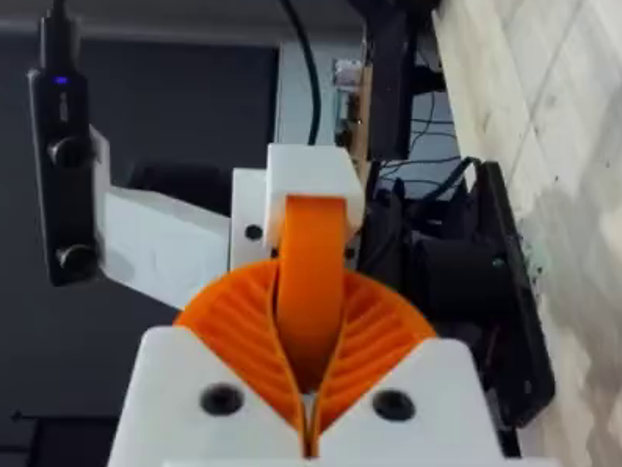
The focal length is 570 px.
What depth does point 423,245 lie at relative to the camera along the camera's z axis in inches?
16.65

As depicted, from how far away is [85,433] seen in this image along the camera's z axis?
190.2 cm

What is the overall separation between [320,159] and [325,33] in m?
3.039

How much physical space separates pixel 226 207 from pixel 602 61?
23.0 centimetres

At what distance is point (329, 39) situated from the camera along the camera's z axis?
312.6 centimetres

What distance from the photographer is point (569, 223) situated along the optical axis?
1.165 feet

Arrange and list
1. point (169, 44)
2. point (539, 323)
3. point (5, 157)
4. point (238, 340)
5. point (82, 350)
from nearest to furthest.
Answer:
point (238, 340) → point (539, 323) → point (82, 350) → point (5, 157) → point (169, 44)

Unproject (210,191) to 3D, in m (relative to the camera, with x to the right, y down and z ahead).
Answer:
(-0.060, -0.025, 0.342)

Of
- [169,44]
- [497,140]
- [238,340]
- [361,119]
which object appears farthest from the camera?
[169,44]

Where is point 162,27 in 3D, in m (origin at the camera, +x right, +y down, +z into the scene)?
(-0.869, -1.203, 3.329)

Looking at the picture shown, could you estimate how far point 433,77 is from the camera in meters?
0.960

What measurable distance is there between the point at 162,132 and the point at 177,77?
0.412 metres

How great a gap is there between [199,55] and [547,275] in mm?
3114

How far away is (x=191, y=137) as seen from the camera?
2858 mm

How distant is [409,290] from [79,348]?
216.8cm

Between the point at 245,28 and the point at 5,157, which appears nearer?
the point at 5,157

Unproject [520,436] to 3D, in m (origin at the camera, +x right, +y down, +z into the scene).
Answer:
(0.146, 0.142, 0.403)

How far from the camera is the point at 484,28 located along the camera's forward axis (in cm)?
52.8

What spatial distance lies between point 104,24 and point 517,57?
11.015 ft

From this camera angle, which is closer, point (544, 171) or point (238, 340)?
point (238, 340)

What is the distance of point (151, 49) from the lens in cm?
323.7

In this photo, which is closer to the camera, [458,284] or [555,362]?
[555,362]

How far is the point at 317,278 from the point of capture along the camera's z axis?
138 mm
